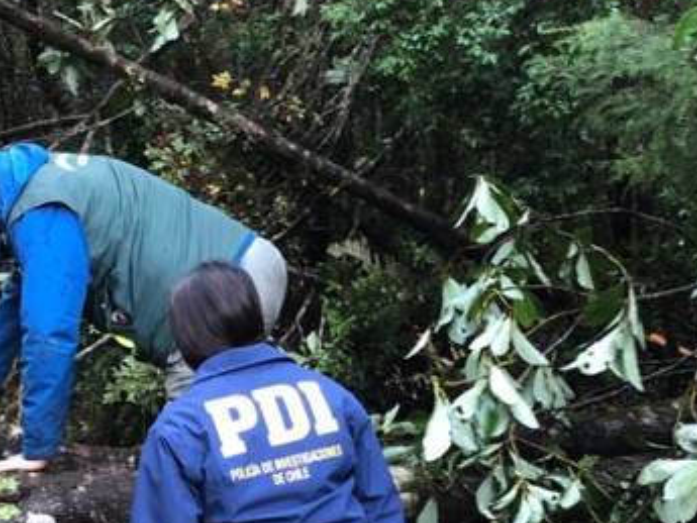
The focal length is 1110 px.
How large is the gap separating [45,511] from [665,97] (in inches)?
79.3

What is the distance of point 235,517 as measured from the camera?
2351 mm

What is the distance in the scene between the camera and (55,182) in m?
3.08

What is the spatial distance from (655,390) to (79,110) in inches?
132

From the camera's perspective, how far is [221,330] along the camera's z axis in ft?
8.17

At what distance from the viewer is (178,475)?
2.31m

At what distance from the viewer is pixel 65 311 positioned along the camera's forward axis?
2.96m

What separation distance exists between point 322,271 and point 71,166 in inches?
63.2

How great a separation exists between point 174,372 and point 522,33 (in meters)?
1.61

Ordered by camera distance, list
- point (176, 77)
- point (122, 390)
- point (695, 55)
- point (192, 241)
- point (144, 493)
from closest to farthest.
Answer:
1. point (144, 493)
2. point (695, 55)
3. point (192, 241)
4. point (122, 390)
5. point (176, 77)

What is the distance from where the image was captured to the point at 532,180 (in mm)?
3921

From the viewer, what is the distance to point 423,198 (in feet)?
15.2

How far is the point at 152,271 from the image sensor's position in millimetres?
3213

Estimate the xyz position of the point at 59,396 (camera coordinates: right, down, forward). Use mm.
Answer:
(-798, 373, 3001)

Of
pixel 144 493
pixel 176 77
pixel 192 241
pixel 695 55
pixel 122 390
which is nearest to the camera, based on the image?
pixel 144 493

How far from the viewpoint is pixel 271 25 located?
5.06 m

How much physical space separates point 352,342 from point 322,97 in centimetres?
116

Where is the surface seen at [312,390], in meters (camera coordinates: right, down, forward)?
(-0.08, 0.29, 2.50)

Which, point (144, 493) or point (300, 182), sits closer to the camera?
point (144, 493)

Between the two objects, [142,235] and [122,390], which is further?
[122,390]

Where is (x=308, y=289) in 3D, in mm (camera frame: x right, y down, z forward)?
(-177, 123, 4762)

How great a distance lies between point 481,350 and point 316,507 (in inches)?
32.7

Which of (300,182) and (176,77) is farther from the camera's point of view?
(176,77)
